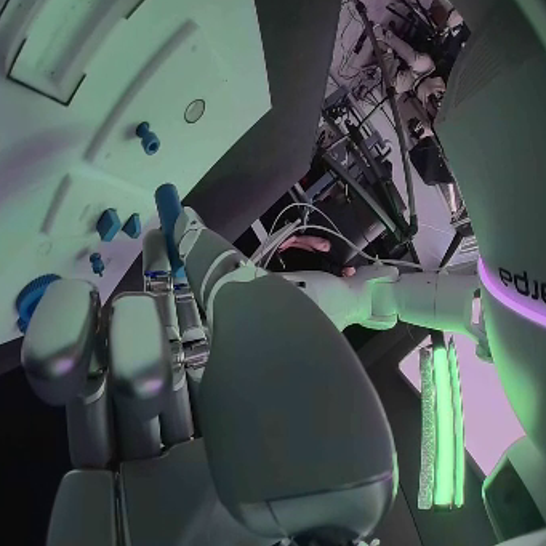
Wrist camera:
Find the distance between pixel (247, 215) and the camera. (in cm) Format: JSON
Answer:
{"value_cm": 60.3}
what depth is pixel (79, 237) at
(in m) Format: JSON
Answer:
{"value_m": 0.159}
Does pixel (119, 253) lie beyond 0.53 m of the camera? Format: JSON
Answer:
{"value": false}
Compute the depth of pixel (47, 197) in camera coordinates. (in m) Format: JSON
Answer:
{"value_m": 0.103}
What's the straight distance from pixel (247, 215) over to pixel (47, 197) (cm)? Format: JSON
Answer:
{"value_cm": 51.5}
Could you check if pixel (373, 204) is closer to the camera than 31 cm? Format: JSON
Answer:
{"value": false}
